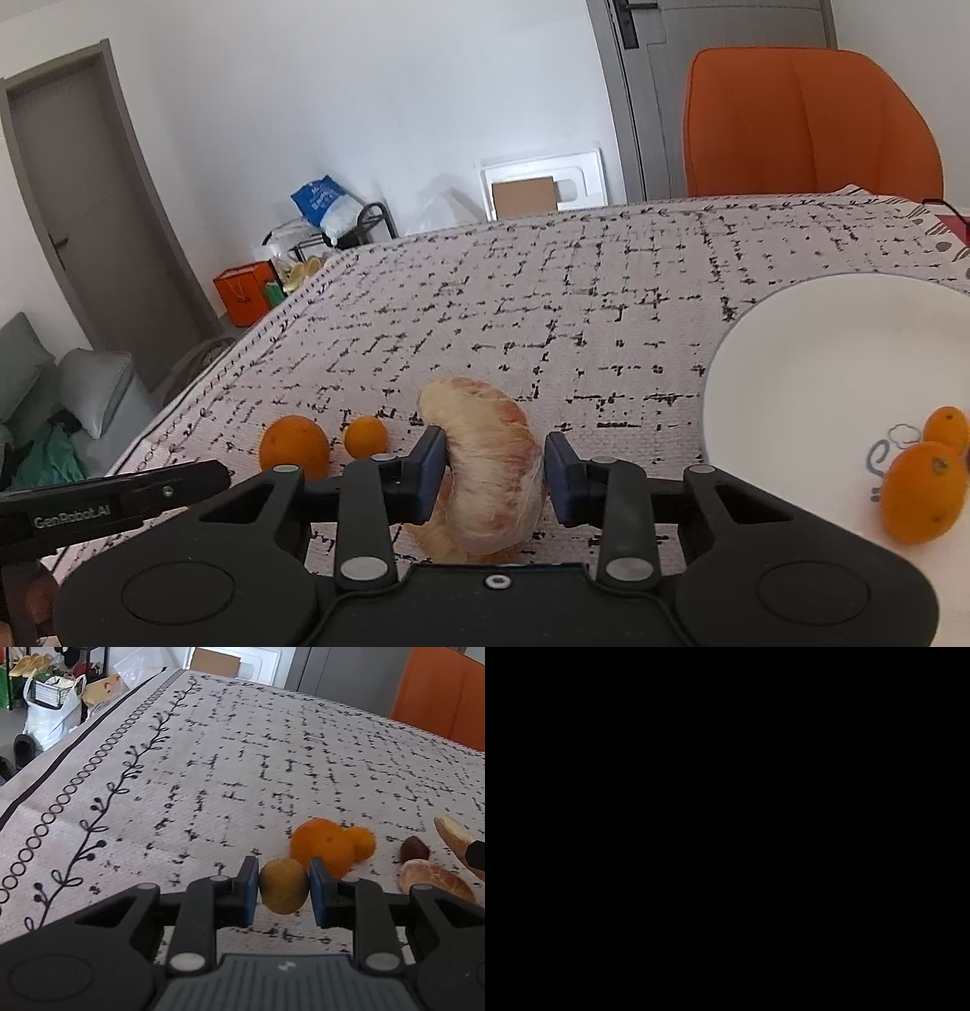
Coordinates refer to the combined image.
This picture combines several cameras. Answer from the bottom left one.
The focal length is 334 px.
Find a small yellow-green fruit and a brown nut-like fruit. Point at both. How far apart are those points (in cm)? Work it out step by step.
Small yellow-green fruit: pixel (282, 886), depth ≈ 12.8 cm
Brown nut-like fruit: pixel (413, 848), depth ≈ 24.2 cm
Offset in the image plane ≈ 10.1 cm
Depth offset = 24.2 - 12.8 = 11.4 cm
Straight-line distance = √(offset in the image plane² + depth offset²) = √(10.1² + 11.4²) = 15.2 cm
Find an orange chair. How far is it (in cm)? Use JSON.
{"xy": [458, 696], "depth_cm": 79.4}
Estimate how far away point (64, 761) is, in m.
0.231
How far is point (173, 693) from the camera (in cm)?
38.6
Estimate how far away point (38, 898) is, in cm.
13.7
